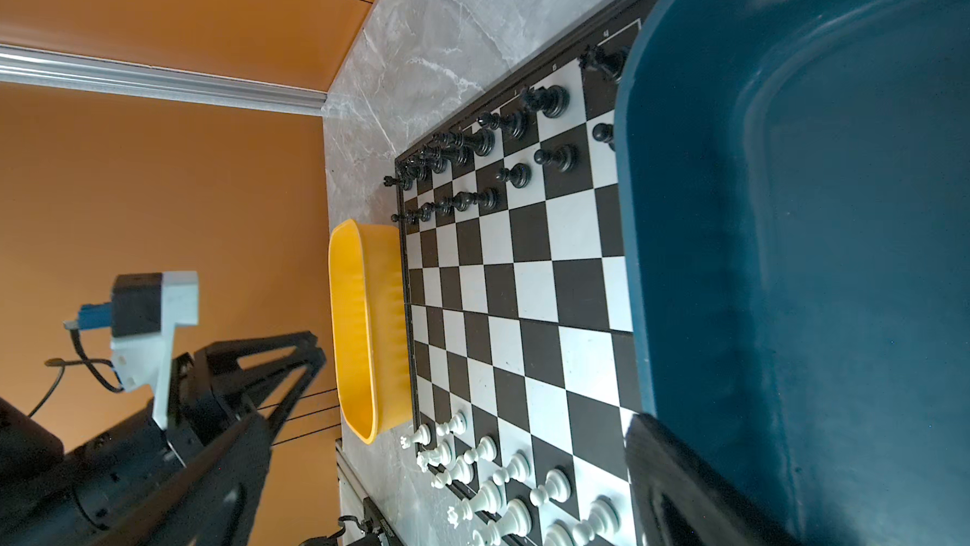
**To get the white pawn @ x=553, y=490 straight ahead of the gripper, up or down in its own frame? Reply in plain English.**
The gripper should go down.

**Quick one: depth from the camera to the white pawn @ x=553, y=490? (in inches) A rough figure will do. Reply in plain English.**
Around 9 in.

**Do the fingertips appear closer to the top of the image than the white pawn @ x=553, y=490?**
Yes.

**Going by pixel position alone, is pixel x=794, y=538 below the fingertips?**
Yes.

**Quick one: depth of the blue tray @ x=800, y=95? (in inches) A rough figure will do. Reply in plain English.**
Around 5 in.

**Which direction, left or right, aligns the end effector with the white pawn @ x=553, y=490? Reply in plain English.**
Looks like right.

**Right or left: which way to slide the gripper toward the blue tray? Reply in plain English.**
Right, no doubt.

